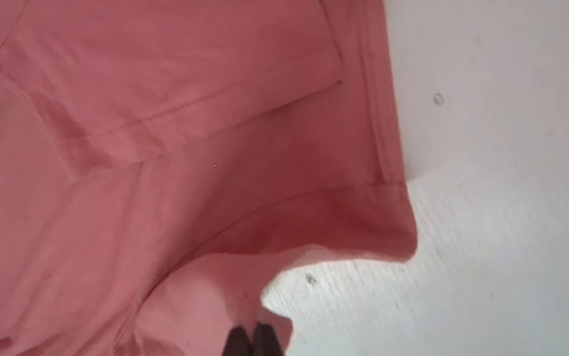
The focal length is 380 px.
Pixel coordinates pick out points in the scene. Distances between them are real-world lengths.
Question: The spot at pixel (163, 99) to the spot at pixel (388, 3), how far?
Answer: Roughly 140 millimeters

Question: Between the spot at pixel (526, 140) and the spot at pixel (357, 312), what's the distance?
Answer: Roughly 131 millimeters

Question: Give the depth of the spot at pixel (306, 69) relative to the camera.
Answer: Roughly 211 millimeters

Question: What distance separates the spot at pixel (357, 312) from the camera?
Answer: Roughly 250 millimeters

